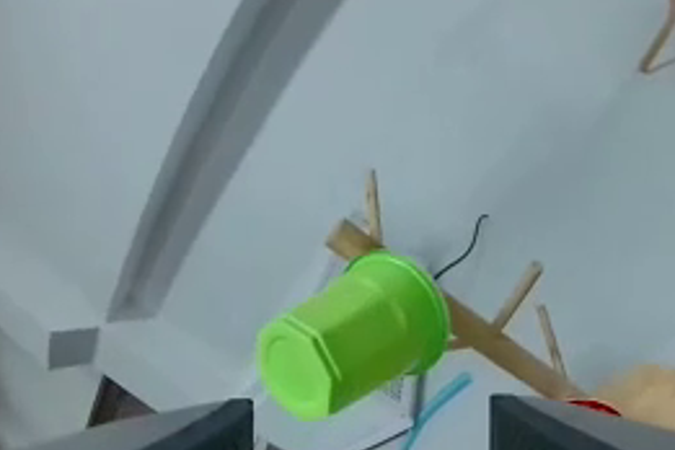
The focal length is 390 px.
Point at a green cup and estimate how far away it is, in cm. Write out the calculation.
Pixel: (378, 321)
Edge pixels: (262, 379), (438, 291)
Size in the image = √((438 - 262)² + (379 - 291)²) = 197 px
True size ≈ 9.1 cm
Depth = focal length · true size / size in the image = 390 · 9.1 / 197 = 18.0 cm
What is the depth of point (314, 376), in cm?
14.5
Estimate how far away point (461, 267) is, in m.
0.833
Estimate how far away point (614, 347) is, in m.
0.376
